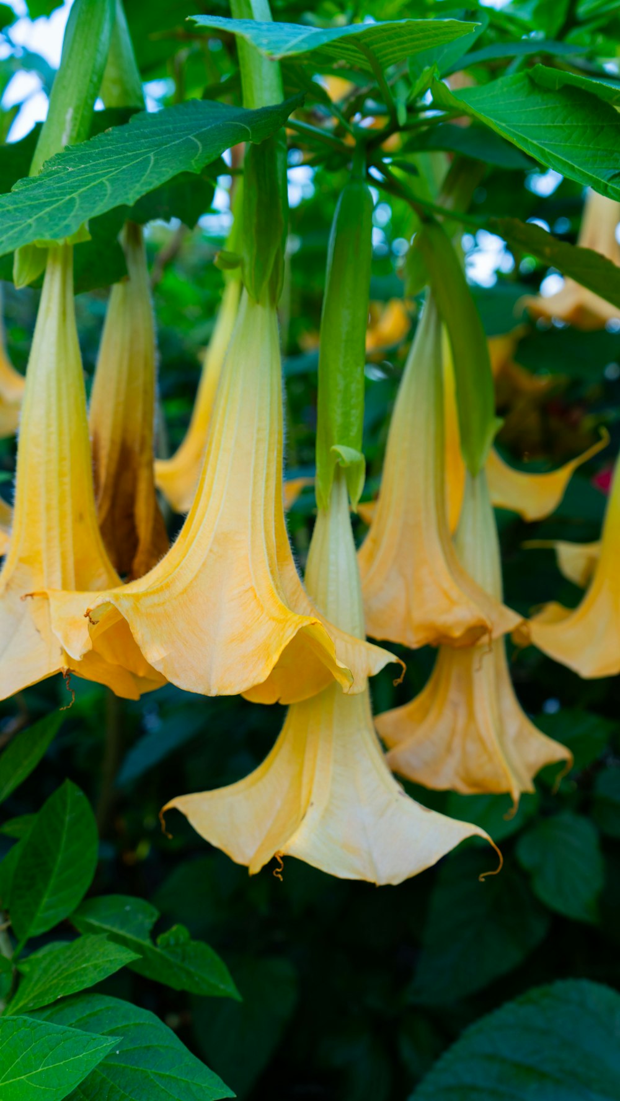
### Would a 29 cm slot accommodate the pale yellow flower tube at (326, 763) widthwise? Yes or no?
yes

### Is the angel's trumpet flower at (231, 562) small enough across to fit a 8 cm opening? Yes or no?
no

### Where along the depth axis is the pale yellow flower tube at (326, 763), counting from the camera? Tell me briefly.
The pale yellow flower tube at (326, 763) has a depth from the camera of 56.7 cm.

